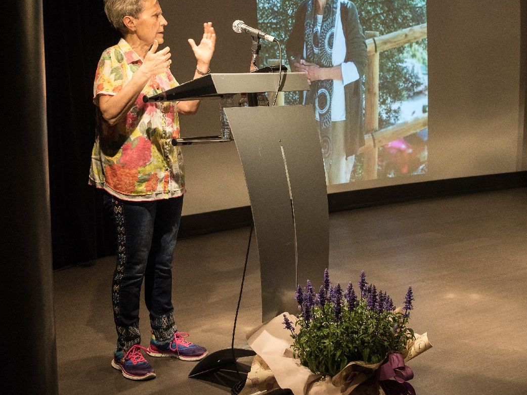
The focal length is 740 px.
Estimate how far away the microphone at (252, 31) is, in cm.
271.9
